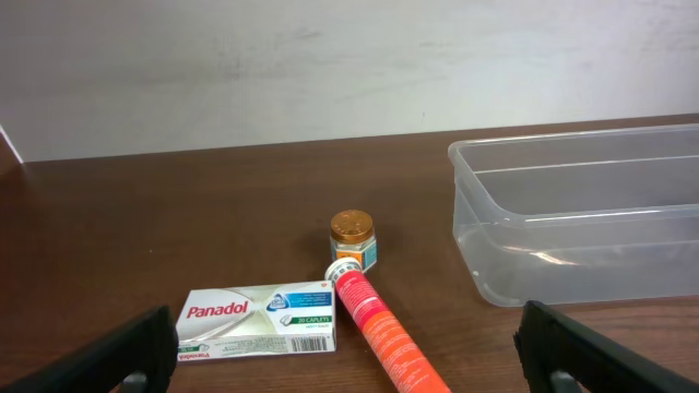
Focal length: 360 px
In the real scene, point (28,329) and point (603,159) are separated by 0.560 meters, point to point.
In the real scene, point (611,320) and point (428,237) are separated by 0.169 meters, point to point.
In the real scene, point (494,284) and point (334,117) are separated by 0.411 meters, point to point.
